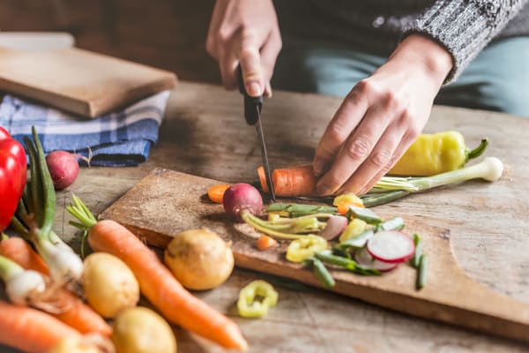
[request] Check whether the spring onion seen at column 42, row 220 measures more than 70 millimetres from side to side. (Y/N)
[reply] N
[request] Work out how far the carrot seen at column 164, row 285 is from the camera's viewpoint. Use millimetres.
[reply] ~670 millimetres
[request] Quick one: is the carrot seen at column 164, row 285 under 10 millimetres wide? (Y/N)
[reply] N
